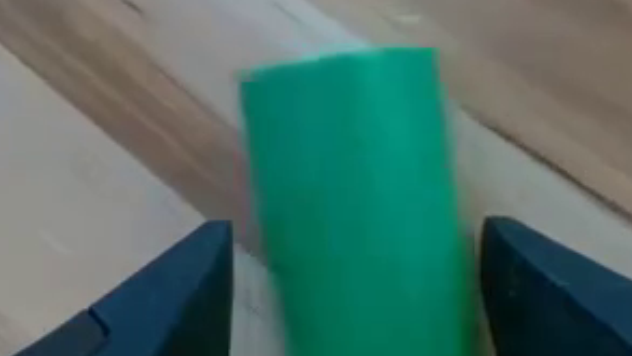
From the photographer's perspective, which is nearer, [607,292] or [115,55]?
[607,292]

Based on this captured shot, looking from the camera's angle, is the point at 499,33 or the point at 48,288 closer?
the point at 499,33

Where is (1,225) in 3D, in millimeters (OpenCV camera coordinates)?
(-68, 10, 149)

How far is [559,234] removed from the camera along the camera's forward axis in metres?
0.112

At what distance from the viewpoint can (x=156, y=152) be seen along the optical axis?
0.440ft

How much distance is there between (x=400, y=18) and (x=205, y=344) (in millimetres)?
62

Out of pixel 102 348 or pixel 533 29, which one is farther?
pixel 533 29

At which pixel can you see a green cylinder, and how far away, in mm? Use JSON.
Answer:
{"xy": [369, 279], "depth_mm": 101}

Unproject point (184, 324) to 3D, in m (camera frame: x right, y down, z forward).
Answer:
(-0.014, 0.016, 0.077)

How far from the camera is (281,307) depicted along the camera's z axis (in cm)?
10.9

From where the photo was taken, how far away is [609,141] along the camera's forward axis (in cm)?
10.8

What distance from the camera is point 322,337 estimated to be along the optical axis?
0.104 m

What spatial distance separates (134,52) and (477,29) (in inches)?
2.55

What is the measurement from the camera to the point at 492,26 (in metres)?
0.111

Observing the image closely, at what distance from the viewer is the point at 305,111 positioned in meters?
0.099

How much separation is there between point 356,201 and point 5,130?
0.086 m

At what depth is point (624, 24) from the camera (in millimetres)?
105

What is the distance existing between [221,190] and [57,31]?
0.157 feet
